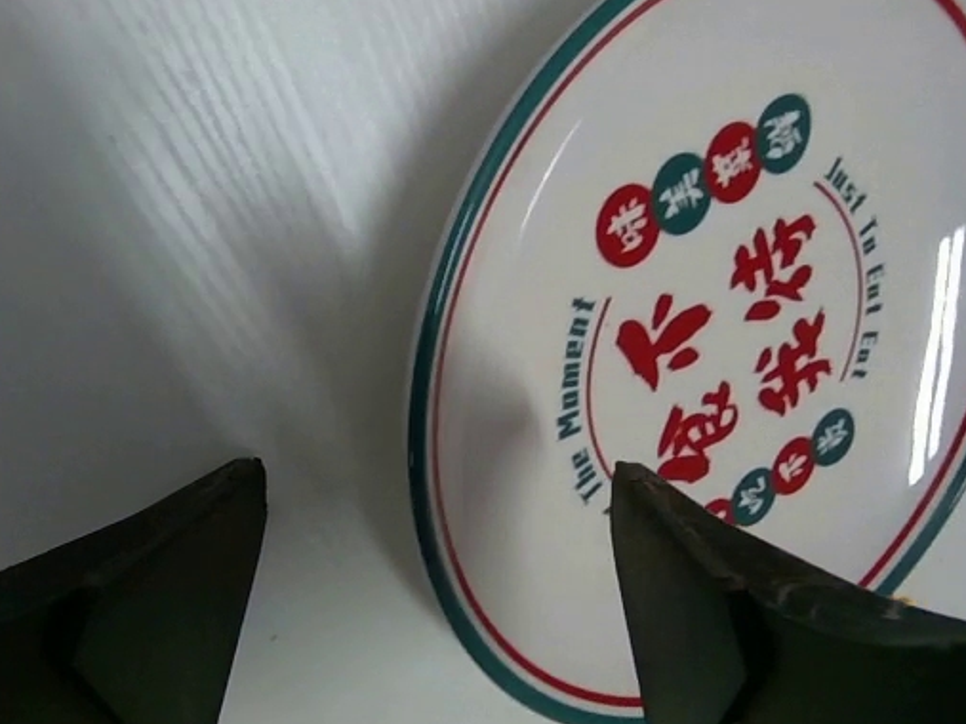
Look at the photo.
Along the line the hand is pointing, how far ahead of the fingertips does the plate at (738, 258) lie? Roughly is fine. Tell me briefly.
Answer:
Roughly 66 mm.
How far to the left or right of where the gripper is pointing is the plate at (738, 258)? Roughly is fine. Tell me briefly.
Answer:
76 mm to the right or so.
